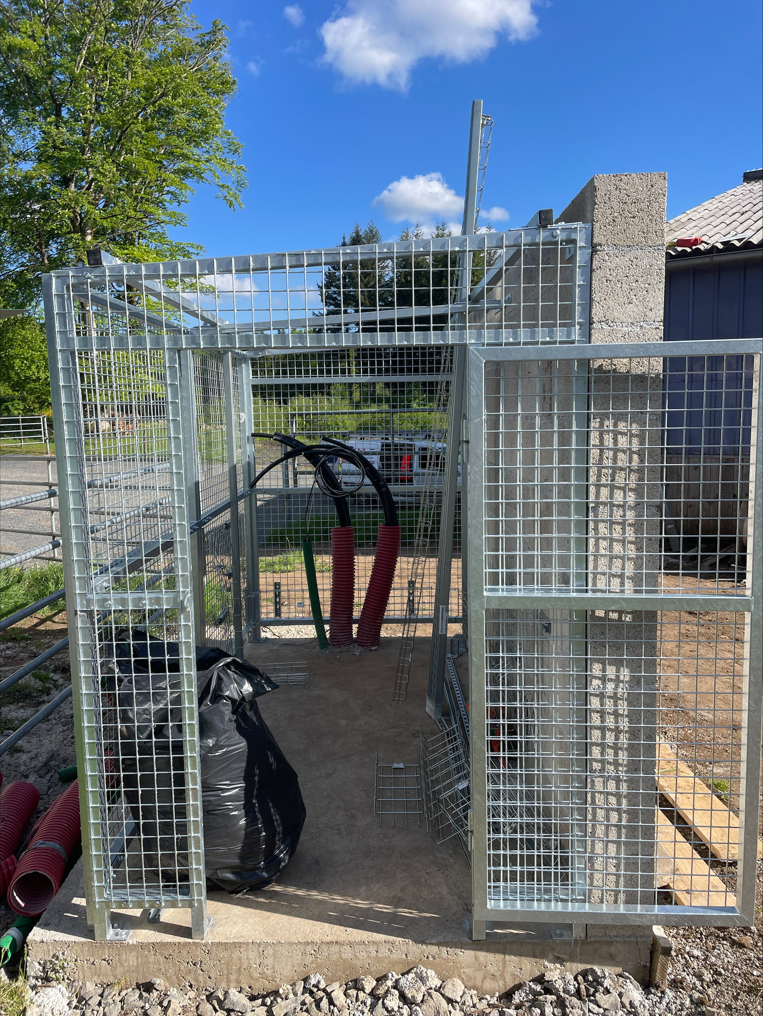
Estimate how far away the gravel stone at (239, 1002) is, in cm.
228.6
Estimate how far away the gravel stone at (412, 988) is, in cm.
227.7
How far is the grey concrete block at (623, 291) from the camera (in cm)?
221.9
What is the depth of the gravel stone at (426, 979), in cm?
231.2
